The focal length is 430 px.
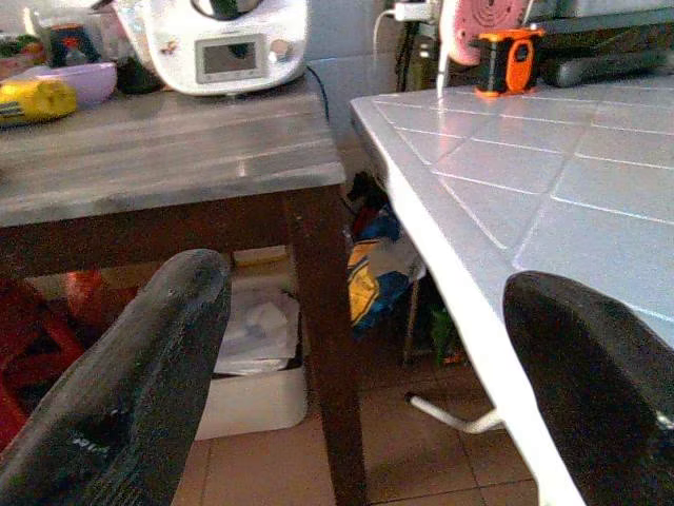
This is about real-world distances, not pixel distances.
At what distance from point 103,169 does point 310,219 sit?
0.776 feet

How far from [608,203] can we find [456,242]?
4.79 inches

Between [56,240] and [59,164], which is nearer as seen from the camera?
[56,240]

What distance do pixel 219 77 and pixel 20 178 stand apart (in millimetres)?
355

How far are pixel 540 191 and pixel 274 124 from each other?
0.357 metres

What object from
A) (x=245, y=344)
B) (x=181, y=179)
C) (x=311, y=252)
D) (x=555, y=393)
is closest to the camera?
(x=555, y=393)

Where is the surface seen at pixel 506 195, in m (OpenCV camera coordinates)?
(0.130, -0.043, 0.329)

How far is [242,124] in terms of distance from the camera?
576 millimetres

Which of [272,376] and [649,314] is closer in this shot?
[649,314]

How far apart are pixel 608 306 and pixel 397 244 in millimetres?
748

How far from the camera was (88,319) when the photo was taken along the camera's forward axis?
1041 mm

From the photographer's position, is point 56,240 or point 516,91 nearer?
point 56,240

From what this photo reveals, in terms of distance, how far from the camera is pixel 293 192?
426mm

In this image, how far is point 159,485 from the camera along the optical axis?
6.8cm

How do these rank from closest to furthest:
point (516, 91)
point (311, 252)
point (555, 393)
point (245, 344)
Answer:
point (555, 393), point (311, 252), point (516, 91), point (245, 344)

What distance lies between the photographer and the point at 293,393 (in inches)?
36.02

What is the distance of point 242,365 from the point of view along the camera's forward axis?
0.844 m

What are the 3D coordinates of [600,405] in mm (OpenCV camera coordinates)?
(42, 25, 68)

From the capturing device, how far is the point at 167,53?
0.718 meters

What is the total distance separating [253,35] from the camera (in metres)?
0.718

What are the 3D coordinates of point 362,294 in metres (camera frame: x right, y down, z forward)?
(0.046, 0.086, 0.832)

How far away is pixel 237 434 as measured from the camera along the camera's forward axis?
0.975m

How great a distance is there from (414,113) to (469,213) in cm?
31.0
